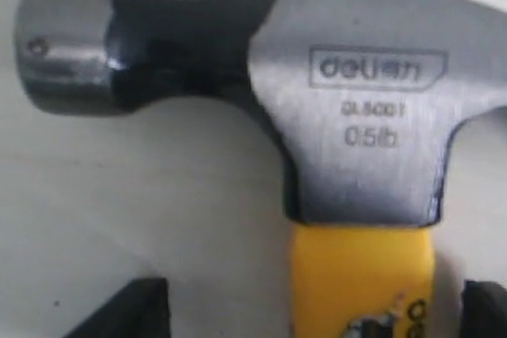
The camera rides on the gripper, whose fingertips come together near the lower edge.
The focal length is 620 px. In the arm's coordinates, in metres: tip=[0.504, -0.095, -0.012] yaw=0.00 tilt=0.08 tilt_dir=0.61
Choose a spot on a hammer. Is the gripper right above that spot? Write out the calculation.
Hammer: pixel (357, 155)
Going straight down, the gripper lands at: (322, 325)
Error right in the picture ≈ 0.004 m
Error up in the picture ≈ 0.039 m
Picture right, in the arm's axes = (cos(yaw), sin(yaw)) = (cos(0.00), sin(0.00)) = (1.000, 0.000)
Picture up, in the arm's axes = (-sin(yaw), cos(yaw)) = (0.000, 1.000)
Move = error right × picture right + error up × picture up = 0.004 × (1.000, 0.000) + 0.039 × (0.000, 1.000) = (0.004, 0.039) m
New position = tip + move = (0.504, -0.095) + (0.004, 0.039) = (0.508, -0.056) m
Distance to move = √(0.004² + 0.039²) = 0.039 m
Lined up (within 0.02 m)? 0.039 ≥ 0.02, so no
